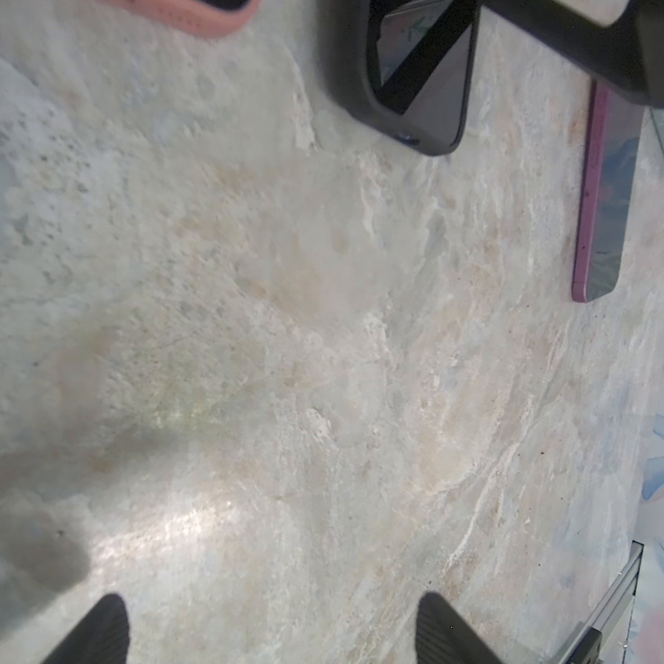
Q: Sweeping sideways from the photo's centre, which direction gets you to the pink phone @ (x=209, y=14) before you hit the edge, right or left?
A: left
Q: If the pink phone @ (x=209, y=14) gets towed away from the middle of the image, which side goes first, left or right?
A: left
